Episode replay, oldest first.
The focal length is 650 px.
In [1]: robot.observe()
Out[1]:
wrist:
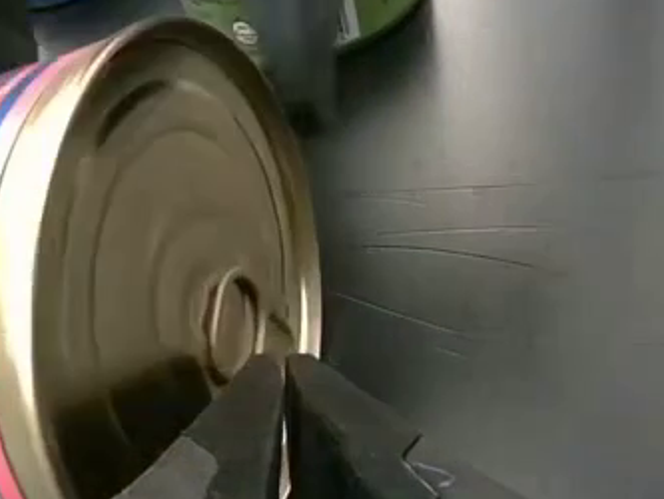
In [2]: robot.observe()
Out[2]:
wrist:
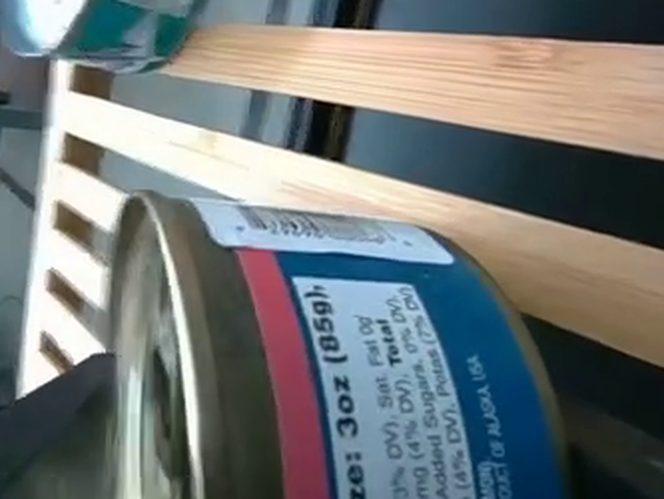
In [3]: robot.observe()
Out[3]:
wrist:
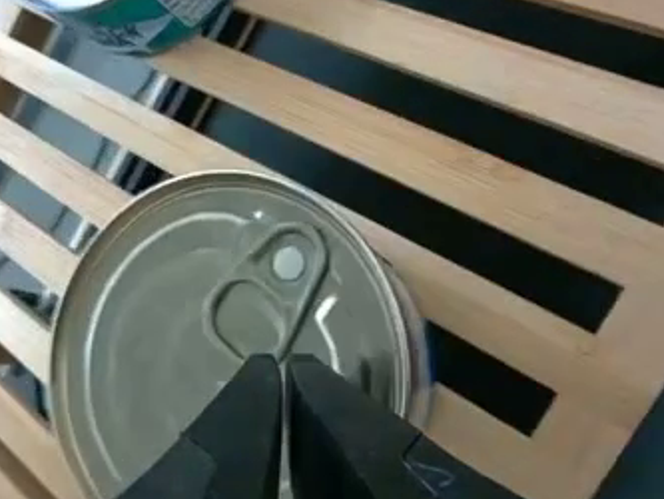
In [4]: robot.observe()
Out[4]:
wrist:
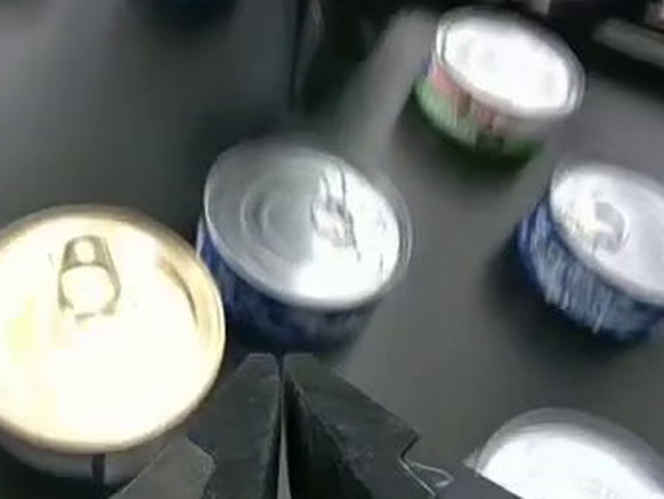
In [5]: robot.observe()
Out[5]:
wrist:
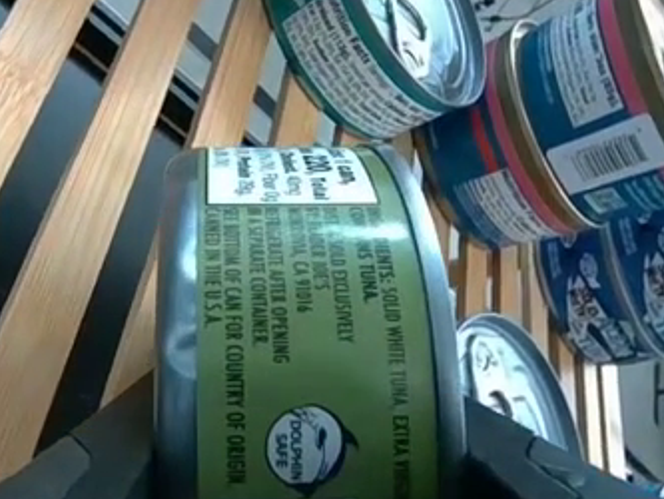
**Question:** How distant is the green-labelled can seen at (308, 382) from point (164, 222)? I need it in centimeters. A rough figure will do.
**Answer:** 3 cm

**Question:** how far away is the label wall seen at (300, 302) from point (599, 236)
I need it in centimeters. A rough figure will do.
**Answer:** 26 cm

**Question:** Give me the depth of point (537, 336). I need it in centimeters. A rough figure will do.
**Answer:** 30 cm

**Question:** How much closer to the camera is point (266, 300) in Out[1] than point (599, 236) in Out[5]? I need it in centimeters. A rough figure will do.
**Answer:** 19 cm

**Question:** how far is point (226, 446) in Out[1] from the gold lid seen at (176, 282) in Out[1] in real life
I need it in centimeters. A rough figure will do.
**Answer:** 3 cm

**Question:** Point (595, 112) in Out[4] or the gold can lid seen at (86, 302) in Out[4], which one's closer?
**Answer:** The gold can lid seen at (86, 302) in Out[4]

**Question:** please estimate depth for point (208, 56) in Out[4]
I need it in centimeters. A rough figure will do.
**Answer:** 36 cm

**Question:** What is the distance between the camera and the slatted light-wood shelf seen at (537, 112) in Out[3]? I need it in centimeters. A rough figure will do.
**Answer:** 16 cm

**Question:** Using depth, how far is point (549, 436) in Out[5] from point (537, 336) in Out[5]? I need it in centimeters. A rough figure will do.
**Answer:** 10 cm

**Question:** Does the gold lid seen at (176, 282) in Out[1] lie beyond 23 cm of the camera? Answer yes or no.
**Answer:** No

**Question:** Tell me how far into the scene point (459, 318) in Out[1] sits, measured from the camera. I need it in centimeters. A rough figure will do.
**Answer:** 14 cm

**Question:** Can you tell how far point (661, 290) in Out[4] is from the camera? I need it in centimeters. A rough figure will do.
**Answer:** 30 cm

